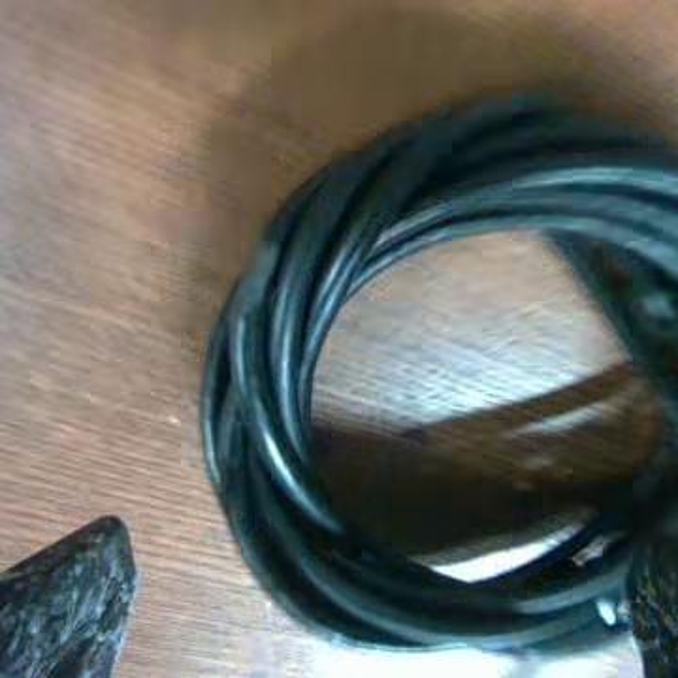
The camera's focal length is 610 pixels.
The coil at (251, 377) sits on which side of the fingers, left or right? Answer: Left
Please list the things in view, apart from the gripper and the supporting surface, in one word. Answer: Cable
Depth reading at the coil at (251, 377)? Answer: 11.1 centimeters
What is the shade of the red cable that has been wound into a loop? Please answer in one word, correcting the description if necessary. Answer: Black
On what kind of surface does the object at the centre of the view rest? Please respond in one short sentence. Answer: The coiled cable rests on a brown surface that resembles wood.
